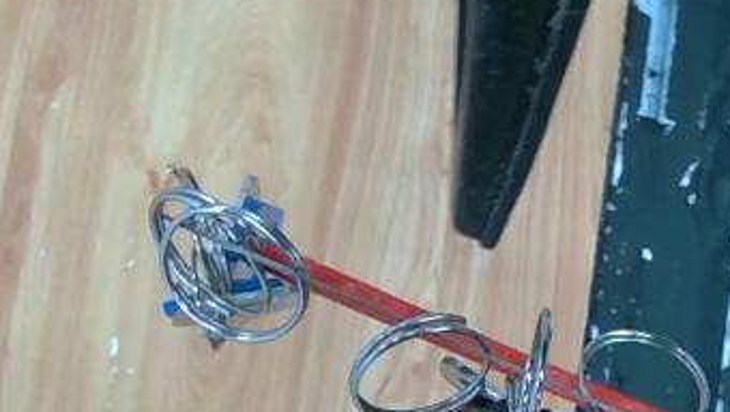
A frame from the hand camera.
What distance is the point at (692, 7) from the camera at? 43.8cm
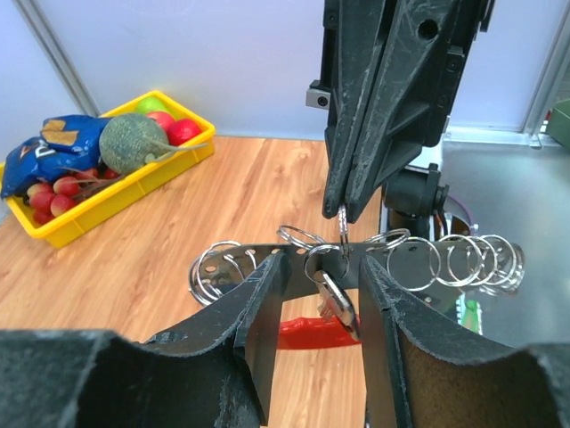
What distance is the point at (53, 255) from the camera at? 70.3cm
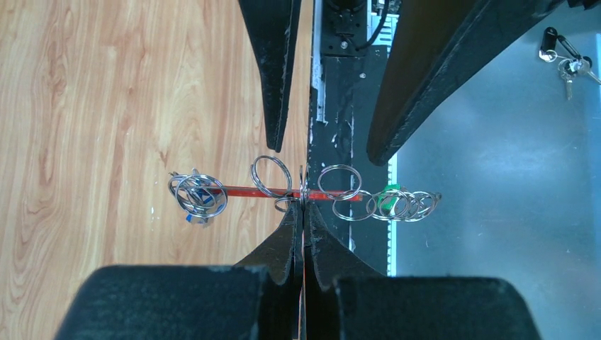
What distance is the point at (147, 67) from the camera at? 44.6cm
